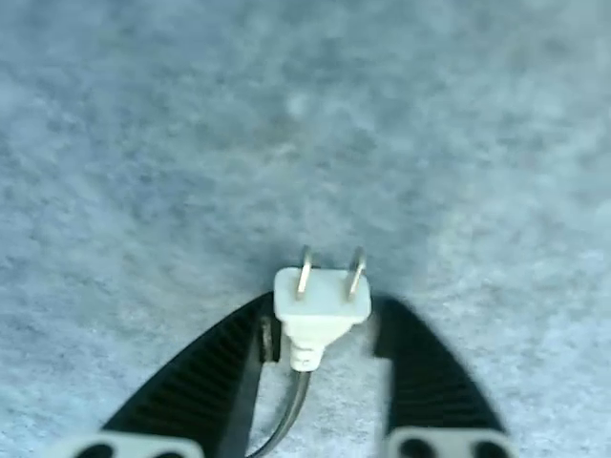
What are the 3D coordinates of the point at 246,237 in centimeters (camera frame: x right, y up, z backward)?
(-1.6, -0.2, -10.2)

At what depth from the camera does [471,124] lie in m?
0.074

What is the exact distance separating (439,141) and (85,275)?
0.104 meters

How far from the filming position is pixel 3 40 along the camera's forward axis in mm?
78

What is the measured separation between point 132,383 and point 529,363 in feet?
0.459

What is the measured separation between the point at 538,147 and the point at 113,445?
90mm

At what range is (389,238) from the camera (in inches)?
3.75

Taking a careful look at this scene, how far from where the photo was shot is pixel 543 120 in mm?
72

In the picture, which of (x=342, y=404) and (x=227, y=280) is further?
(x=342, y=404)

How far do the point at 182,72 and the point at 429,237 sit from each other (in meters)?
0.059

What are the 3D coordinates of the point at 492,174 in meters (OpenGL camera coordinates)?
(0.033, 0.010, -0.080)

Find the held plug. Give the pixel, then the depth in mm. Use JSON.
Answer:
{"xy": [322, 296], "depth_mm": 104}

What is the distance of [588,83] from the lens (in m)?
0.067

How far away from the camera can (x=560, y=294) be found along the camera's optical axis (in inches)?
3.90

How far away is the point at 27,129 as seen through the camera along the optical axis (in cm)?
9.1

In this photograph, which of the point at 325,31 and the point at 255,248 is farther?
the point at 255,248

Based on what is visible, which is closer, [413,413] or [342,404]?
[413,413]

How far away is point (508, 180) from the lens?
3.18 inches
